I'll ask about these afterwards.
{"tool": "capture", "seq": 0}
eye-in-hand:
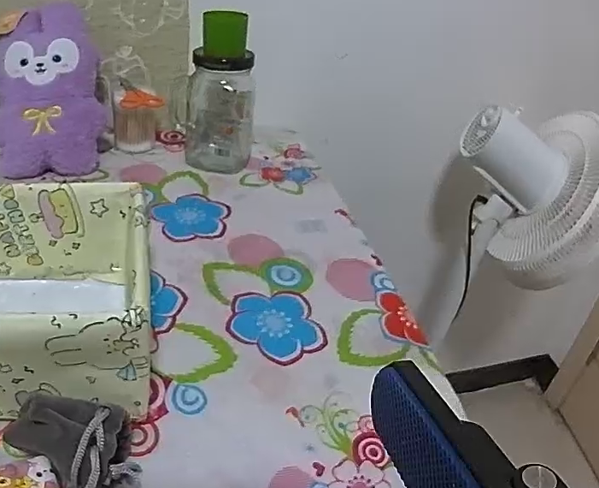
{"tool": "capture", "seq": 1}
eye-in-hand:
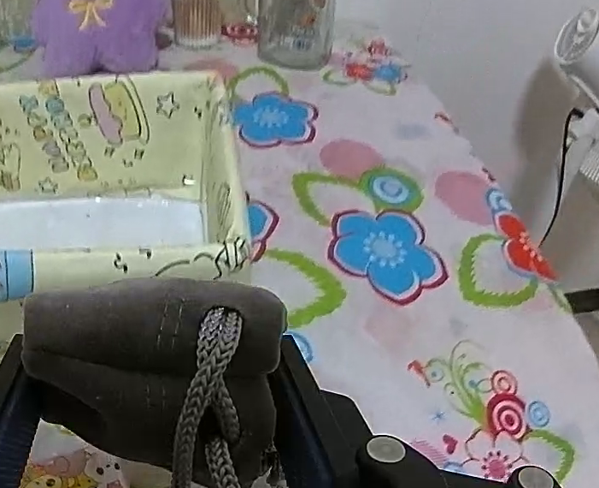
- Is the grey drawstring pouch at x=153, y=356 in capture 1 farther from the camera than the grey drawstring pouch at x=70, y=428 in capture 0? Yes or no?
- no
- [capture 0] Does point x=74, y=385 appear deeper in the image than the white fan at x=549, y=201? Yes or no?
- no
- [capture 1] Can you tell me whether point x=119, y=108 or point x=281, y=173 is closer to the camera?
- point x=119, y=108
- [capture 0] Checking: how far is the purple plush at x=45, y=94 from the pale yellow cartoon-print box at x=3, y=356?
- 0.383 m
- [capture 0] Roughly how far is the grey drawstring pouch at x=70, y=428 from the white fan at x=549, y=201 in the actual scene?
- 0.706 m
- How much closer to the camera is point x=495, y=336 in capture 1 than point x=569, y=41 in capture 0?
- 0.534 m
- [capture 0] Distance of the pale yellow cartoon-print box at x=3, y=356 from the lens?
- 0.253 m
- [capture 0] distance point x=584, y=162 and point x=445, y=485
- 0.740 m
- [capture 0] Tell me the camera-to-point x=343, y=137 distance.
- 0.809 m
